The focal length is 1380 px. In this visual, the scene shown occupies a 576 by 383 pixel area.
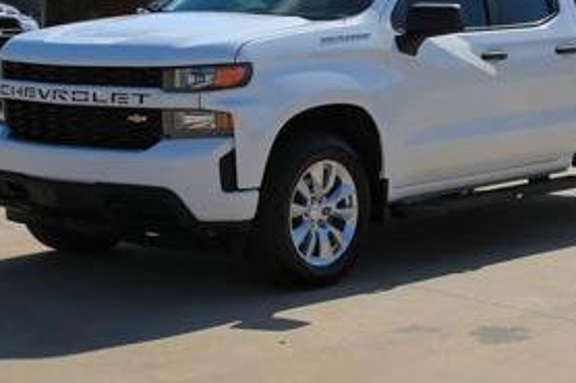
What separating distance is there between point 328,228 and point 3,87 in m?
1.94

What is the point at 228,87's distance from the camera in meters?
6.78

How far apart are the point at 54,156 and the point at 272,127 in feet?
3.71

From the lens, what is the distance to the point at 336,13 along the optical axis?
7602 mm

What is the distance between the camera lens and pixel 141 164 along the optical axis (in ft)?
22.1

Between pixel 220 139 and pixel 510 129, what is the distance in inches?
90.7

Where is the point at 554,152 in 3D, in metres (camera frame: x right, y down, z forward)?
(1.69, -0.25, 8.73)

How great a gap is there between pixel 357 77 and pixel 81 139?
1.47 m

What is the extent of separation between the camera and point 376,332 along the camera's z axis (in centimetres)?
648

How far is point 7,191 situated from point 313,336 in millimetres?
2069

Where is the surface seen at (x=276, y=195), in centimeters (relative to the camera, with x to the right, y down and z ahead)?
(-6, 2, 696)

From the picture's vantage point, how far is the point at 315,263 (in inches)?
286

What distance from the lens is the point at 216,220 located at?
6.75 m

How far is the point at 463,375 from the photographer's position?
227 inches

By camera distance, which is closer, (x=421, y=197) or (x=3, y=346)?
(x=3, y=346)

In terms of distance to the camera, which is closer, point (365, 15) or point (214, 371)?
point (214, 371)

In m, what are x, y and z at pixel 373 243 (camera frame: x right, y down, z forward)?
(0.54, 0.33, 8.76)

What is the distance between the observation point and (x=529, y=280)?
760cm

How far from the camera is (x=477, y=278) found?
766 cm

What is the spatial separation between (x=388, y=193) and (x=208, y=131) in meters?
1.31
